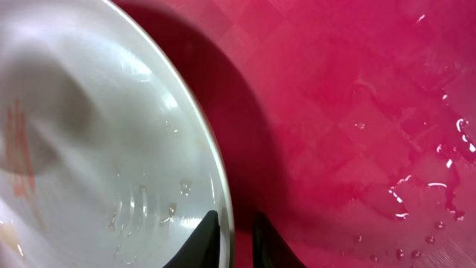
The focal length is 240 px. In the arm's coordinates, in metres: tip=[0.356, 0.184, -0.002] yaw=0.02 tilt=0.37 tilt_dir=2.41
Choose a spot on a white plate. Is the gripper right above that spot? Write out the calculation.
White plate: at (109, 155)
Where the gripper would land: (235, 221)
Gap right in the picture: about -0.060 m
Gap up in the picture: about 0.021 m
Picture right, in the arm's axes = (cos(yaw), sin(yaw)) = (cos(0.02), sin(0.02)) = (1.000, 0.020)
Picture up, in the arm's axes = (-sin(yaw), cos(yaw)) = (-0.020, 1.000)
Move = gap right * picture right + gap up * picture up = -0.060 * (1.000, 0.020) + 0.021 * (-0.020, 1.000) = (-0.060, 0.020) m
New position = tip + move = (0.356, 0.184) + (-0.060, 0.020) = (0.296, 0.204) m
Length of the move = sqrt((-0.060)^2 + 0.020^2) = 0.063 m
Lined up (within 0.02 m)? 0.063 >= 0.02, so no
